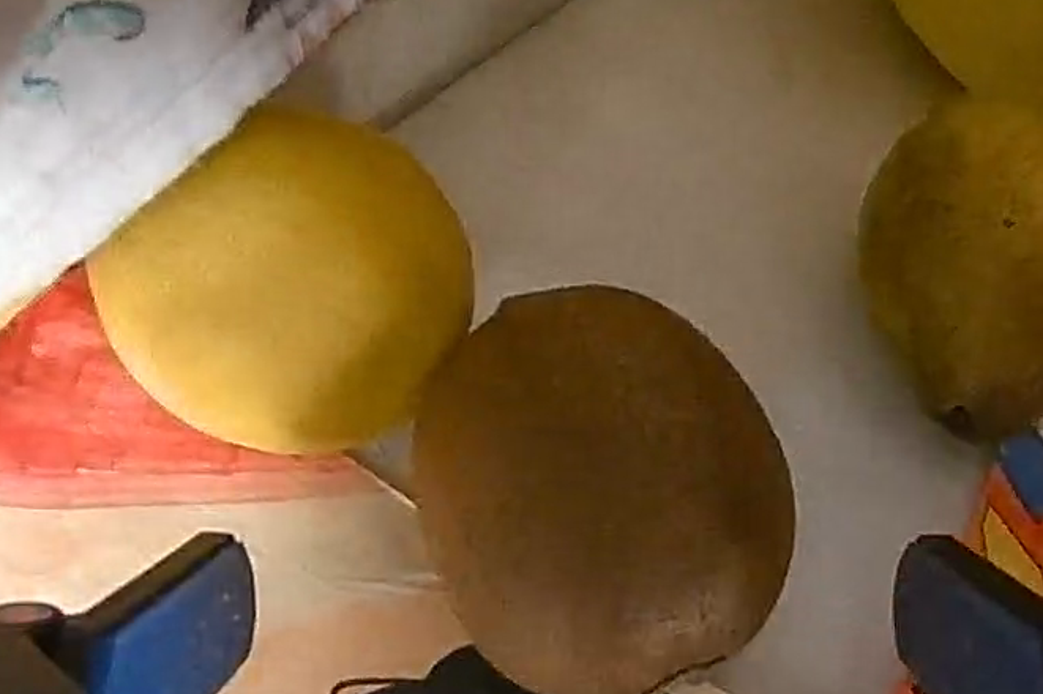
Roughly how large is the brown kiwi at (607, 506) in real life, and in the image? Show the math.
Physical size ≈ 5.8 cm
Endpoints: (512, 299), (683, 670)
Size in pixels = √((683 − 512)² + (670 − 299)²) = 409 px
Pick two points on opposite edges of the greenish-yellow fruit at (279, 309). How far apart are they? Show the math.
Physical size ≈ 5.4 cm
Endpoints: (167, 408), (429, 178)
Size in pixels = √((429 − 167)² + (408 − 178)²) = 349 px
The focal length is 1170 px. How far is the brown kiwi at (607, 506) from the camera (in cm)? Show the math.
Distance = focal length × physical size / size in pixels = 1170 × 5.8 / 409 = 16.6 cm
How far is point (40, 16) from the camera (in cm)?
10.8
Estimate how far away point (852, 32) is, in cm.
31.0
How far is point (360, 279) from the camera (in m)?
0.167
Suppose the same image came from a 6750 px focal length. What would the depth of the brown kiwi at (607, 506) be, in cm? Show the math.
Distance = focal length × physical size / size in pixels = 6750 × 5.8 / 409 = 95.7 cm
